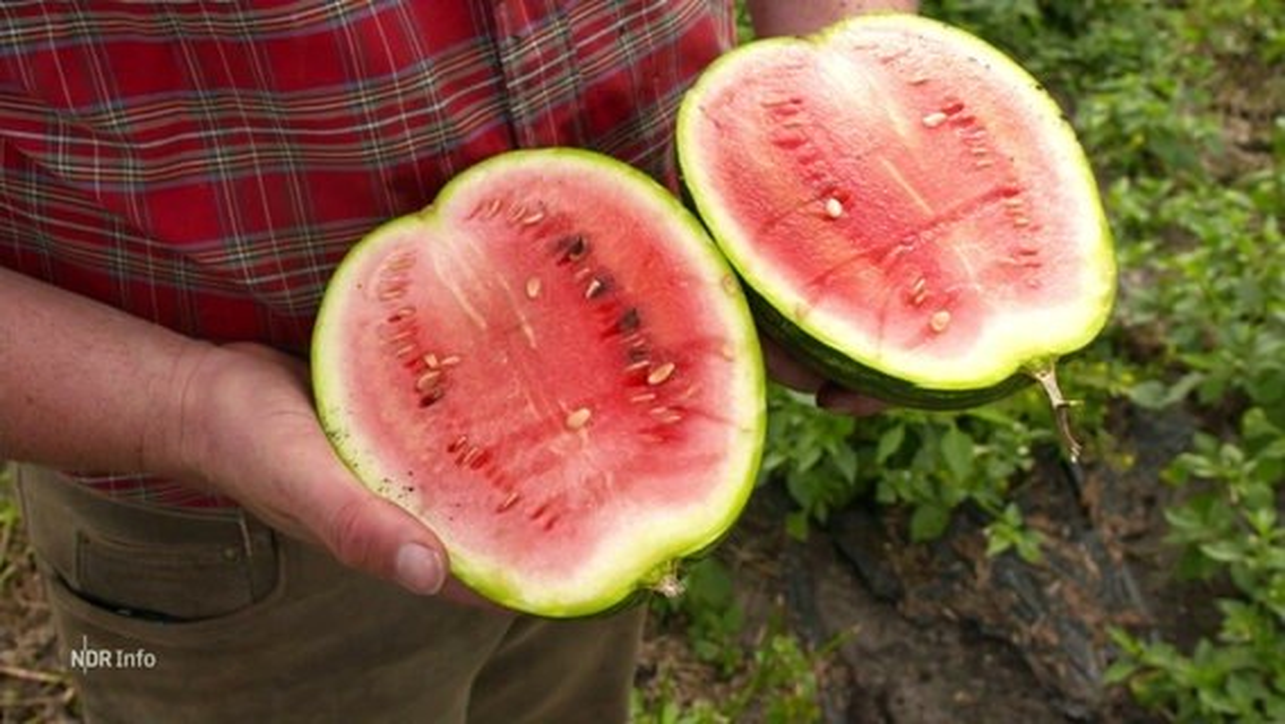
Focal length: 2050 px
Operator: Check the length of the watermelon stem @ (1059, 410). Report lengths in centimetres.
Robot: 4.8
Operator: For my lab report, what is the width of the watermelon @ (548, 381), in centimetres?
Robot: 19.8
